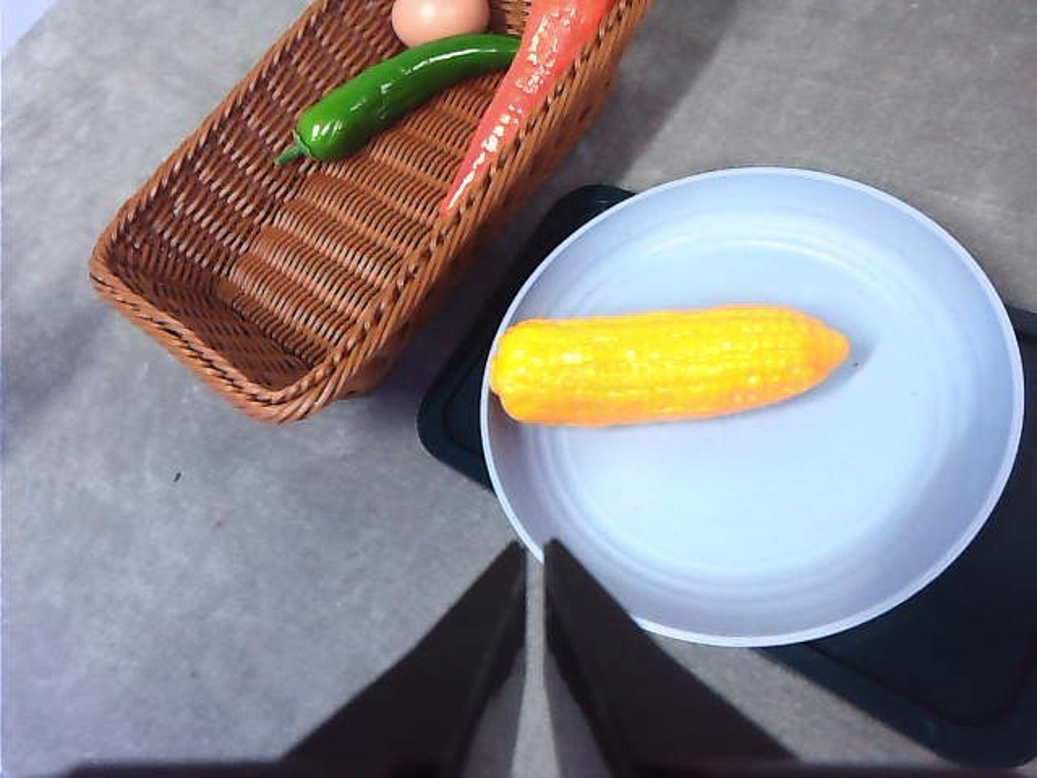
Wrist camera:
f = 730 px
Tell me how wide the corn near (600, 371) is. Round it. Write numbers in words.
Four centimetres.

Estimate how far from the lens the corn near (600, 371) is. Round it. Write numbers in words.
Twenty-eight centimetres.

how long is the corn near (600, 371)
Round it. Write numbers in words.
Fourteen centimetres.

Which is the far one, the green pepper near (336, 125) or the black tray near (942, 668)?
The green pepper.

